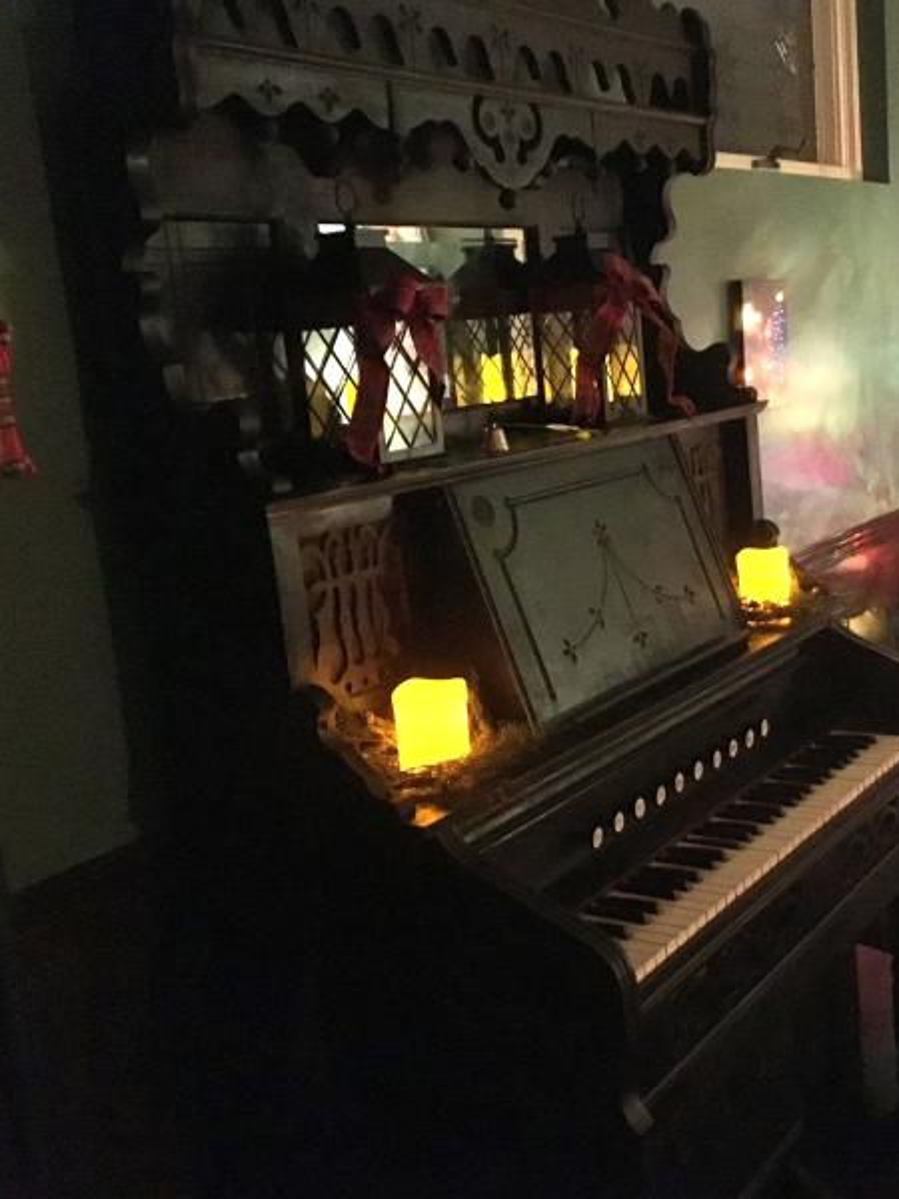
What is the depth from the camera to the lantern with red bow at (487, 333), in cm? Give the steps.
Edge pixels: (489, 239), (496, 406)
Real span across the line of sight: about 28.4 cm
Span in pixels = sqrt((496 - 489)^2 + (406 - 239)^2) = 167 px
Focal length: about 1300 px
Depth = focal length * real span / span in pixels = 1300 * 28.4 / 167 = 221.1 cm
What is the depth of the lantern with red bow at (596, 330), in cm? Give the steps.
Edge pixels: (583, 237), (585, 425)
Real span across the line of sight: about 33.2 cm
Span in pixels = sqrt((585 - 583)^2 + (425 - 237)^2) = 188 px
Depth = focal length * real span / span in pixels = 1300 * 33.2 / 188 = 229.6 cm
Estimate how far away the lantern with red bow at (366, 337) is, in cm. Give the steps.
Edge pixels: (379, 244), (370, 468)
Real span across the line of sight: about 30.1 cm
Span in pixels = sqrt((379 - 370)^2 + (468 - 244)^2) = 224 px
Depth = focal length * real span / span in pixels = 1300 * 30.1 / 224 = 174.7 cm
